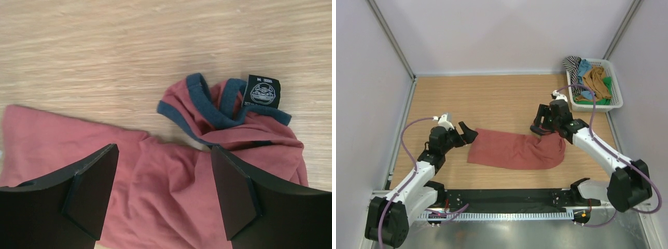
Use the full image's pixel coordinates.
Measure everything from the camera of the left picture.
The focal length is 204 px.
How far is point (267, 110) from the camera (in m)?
0.220
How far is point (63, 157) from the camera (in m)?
0.327
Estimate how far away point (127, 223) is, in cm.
28.3
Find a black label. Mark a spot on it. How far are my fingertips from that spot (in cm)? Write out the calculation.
Where the fingertips would meet: pixel (163, 148), depth ≈ 14.9 cm
Black label: pixel (263, 91), depth ≈ 22.0 cm
Forward = object depth - fingertip depth = 22.0 - 14.9 = 7.1 cm
Right of the fingertips ≈ 10.8 cm
Down from the fingertips ≈ -5.3 cm
Straight-line distance = √(forward² + right² + down²) = √(7.1² + 10.8² + (-5.3)²) = 14.0 cm
